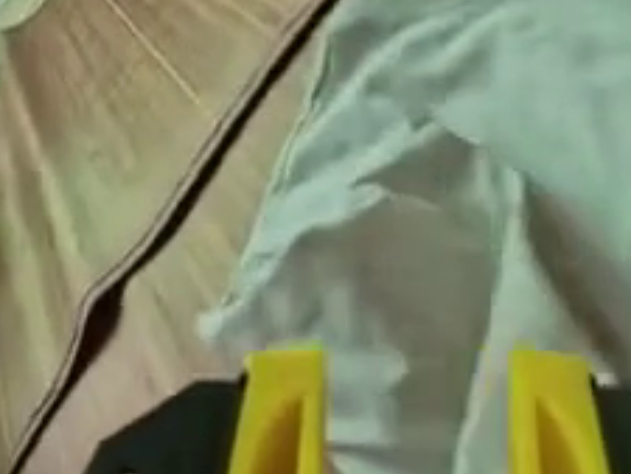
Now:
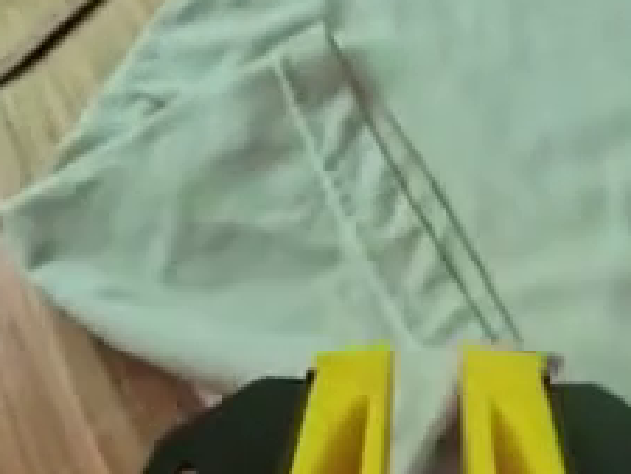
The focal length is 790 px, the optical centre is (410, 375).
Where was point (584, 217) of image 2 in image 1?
out of view
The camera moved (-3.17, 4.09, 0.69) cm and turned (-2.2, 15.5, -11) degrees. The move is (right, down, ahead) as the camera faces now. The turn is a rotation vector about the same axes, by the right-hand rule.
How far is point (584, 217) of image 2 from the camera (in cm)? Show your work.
In image 1: out of view, so can't triangulate
Depth by eye ≈ 27.5 cm
